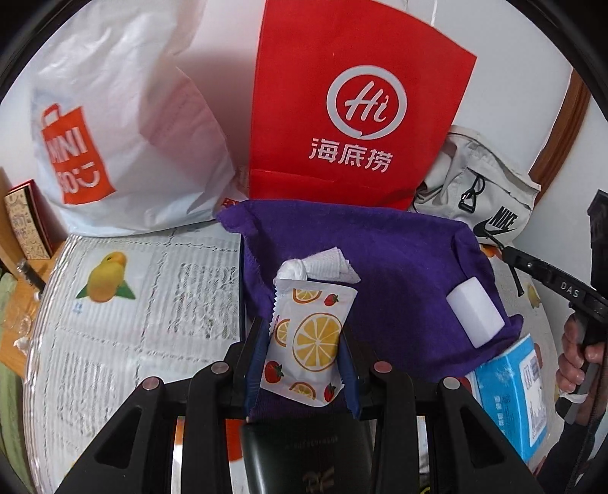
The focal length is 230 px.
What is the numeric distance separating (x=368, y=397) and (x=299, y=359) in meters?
0.042

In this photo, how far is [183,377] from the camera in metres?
0.159

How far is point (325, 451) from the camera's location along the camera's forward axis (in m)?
0.099

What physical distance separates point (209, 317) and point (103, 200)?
5.89 inches

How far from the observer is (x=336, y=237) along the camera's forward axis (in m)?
0.268

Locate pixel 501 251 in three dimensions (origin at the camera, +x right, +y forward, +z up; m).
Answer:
(0.438, 0.368, 0.027)

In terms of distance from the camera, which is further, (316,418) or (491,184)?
(491,184)

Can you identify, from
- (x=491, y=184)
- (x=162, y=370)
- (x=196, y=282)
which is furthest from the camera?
(x=491, y=184)

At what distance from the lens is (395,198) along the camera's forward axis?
288 mm

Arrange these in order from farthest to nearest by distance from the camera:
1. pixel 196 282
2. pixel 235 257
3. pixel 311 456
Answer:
1. pixel 235 257
2. pixel 196 282
3. pixel 311 456

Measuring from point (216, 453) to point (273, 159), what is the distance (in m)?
0.260

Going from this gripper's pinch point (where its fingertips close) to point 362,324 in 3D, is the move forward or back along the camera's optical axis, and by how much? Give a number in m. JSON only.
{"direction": "forward", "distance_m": 0.084}

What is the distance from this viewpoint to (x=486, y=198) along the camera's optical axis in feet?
0.901

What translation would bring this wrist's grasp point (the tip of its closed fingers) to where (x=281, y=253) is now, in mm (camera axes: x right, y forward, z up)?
(-19, 115, 46)

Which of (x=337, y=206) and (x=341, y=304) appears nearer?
(x=341, y=304)

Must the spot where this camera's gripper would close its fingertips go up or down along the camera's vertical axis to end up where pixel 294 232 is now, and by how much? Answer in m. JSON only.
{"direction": "up", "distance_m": 0.069}

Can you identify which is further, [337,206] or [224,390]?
[337,206]

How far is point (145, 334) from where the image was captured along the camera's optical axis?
0.171 m

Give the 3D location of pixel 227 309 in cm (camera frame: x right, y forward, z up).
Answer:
(-6.6, 20.3, -4.1)

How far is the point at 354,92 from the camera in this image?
0.579 ft

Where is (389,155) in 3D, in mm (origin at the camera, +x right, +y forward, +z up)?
(103, 235, 125)

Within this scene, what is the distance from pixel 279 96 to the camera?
0.182 meters

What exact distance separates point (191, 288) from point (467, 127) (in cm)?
52.9

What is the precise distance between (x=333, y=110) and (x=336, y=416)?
0.833 ft

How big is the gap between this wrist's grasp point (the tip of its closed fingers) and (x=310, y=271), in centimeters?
9.9

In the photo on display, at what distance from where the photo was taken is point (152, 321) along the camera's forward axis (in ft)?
0.588

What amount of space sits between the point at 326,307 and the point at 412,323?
16.6cm
